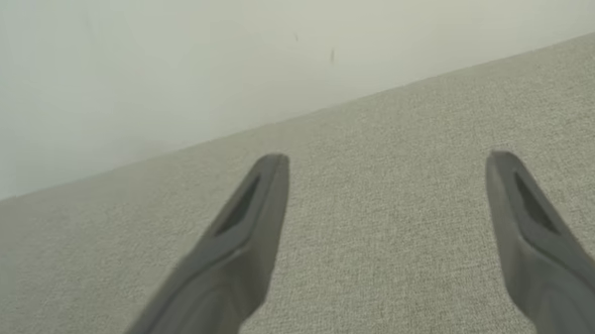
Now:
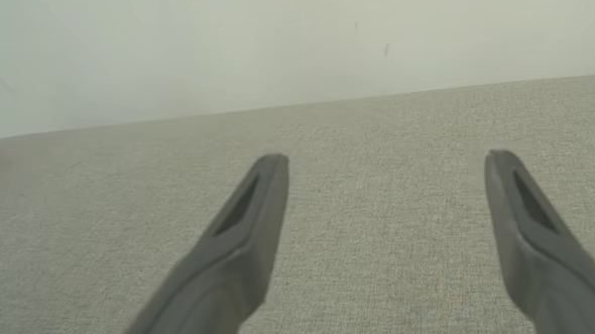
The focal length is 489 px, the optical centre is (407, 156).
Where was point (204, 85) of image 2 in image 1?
[154, 124]
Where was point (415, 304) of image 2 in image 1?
[363, 333]
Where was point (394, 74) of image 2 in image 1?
[342, 80]
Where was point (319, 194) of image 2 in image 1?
hidden
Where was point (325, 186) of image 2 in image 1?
hidden
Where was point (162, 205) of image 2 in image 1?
[111, 266]
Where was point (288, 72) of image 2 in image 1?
[236, 96]
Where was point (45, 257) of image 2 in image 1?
out of view
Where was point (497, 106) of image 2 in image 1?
[437, 102]
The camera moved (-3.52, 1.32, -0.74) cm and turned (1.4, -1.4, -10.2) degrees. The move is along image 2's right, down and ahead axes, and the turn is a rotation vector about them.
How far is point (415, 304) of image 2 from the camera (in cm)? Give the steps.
In image 1: (363, 333)
Lens distortion: small
Without the rotation = (363, 333) rotated by (-1.4, 1.4, 10.2) degrees = (343, 336)
Disparity in x = 343 − 415 = -72 px
Pixels from centre = 343 − 407 = -64 px
Depth = (focal length × move right − pixels from centre × move ahead) / disparity = (489 × (-3.52) − (-64) × (-0.74)) / (-72) = (-1721.28 − 47.36) / (-72) = -1768.64 / (-72) = 24.6 cm
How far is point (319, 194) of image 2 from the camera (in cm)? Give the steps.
In image 1: hidden, so can't triangulate
Depth by eye ≈ 33.1 cm
